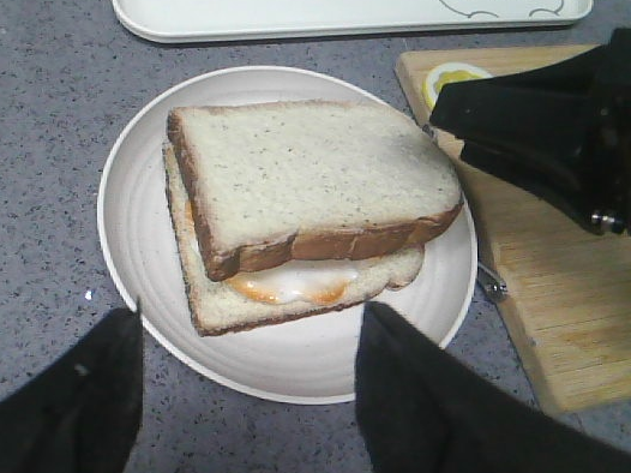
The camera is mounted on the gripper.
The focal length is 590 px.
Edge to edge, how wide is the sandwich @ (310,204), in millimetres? Approximately 148 millimetres.
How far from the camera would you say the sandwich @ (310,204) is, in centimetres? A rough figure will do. Approximately 27 centimetres.
